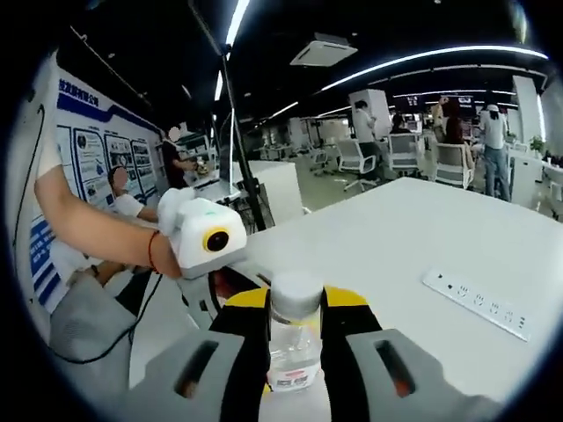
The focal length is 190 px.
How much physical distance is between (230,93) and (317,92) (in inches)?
206.09

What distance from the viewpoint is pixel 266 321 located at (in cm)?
7.2

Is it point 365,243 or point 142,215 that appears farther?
point 142,215

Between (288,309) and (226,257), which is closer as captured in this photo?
(288,309)

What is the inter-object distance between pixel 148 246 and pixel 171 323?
0.657ft

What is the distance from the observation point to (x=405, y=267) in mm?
308

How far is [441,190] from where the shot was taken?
0.603 m

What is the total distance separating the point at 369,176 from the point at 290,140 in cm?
297.7

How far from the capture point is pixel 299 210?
218.6 cm

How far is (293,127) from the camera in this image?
203.66 inches

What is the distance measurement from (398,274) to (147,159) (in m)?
4.306

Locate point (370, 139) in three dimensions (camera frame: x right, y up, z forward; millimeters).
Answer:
(1436, 1190, 3001)

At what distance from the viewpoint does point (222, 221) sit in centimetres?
14.4

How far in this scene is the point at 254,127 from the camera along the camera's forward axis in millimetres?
5054

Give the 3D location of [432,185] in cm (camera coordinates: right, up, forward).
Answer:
(65.6, 9.3, 68.0)

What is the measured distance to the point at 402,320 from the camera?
204 mm

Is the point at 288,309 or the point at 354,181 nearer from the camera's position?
the point at 288,309

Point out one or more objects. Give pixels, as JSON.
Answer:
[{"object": "white power strip", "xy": [479, 303]}]
